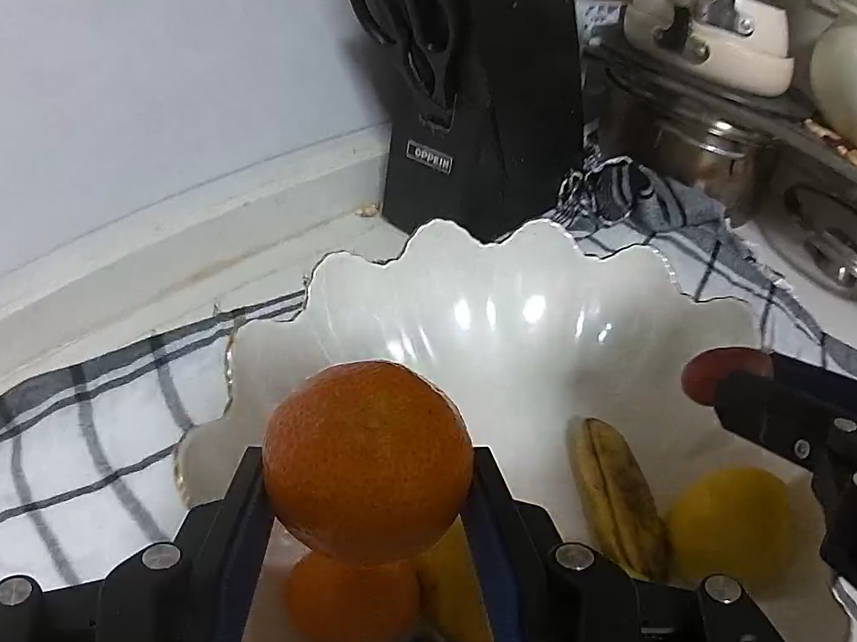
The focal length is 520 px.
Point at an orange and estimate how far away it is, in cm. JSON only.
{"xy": [370, 457], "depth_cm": 9.5}
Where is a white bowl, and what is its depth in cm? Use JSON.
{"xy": [537, 336], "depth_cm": 27.4}
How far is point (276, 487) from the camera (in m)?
0.098
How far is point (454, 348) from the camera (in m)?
0.273
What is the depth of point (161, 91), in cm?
28.3
